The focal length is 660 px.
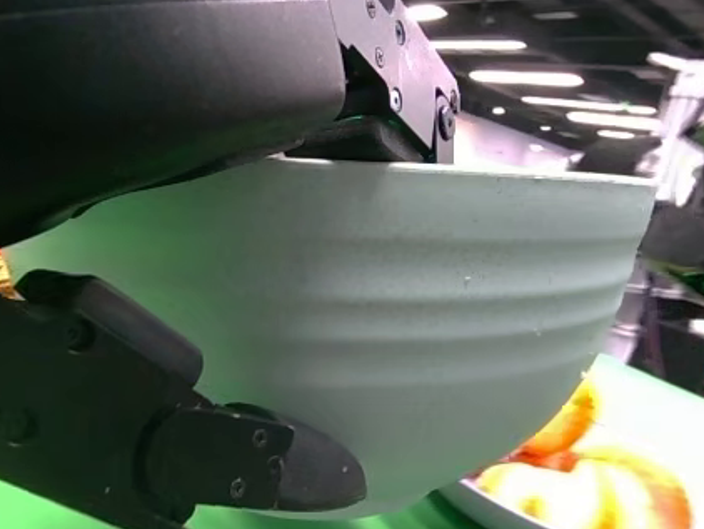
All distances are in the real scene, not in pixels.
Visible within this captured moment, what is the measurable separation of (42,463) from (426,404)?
0.222 ft

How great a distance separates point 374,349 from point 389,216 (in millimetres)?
24

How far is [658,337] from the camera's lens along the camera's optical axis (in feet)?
9.15

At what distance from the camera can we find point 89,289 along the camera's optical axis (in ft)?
0.27

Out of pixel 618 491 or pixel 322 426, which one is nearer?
pixel 322 426

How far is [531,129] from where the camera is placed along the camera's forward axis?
5886mm

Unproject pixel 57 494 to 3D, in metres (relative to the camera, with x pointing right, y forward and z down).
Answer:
(-0.035, 0.075, 0.027)

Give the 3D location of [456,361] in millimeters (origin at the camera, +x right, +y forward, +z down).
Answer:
(19, 119, 18)

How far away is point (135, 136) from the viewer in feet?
0.21

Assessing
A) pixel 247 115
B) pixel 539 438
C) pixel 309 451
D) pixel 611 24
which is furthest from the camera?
pixel 611 24

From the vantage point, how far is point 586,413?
1.211 feet

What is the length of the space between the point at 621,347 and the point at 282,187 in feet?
8.95

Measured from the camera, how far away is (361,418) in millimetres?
118

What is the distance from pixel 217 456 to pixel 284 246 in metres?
0.04

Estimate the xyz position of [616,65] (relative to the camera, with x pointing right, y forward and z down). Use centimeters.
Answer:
(231.5, 576.1, -173.4)

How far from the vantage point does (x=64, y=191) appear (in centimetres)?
6.3

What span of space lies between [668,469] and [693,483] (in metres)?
0.08

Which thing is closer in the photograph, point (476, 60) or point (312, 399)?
point (312, 399)

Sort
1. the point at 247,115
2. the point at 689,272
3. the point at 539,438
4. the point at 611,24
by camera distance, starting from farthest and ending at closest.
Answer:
1. the point at 611,24
2. the point at 539,438
3. the point at 689,272
4. the point at 247,115

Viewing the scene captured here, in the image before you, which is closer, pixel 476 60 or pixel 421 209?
pixel 421 209

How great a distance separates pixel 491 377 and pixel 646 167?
7.054ft

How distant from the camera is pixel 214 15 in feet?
0.22

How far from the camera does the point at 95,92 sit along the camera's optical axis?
0.199 ft
